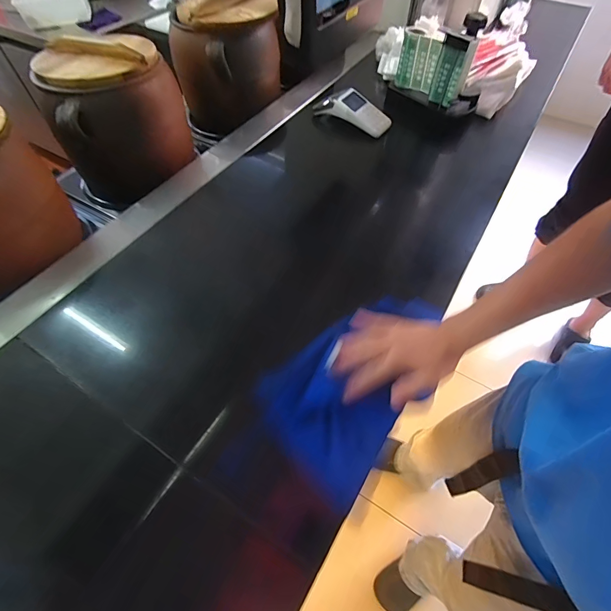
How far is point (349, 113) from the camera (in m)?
0.77
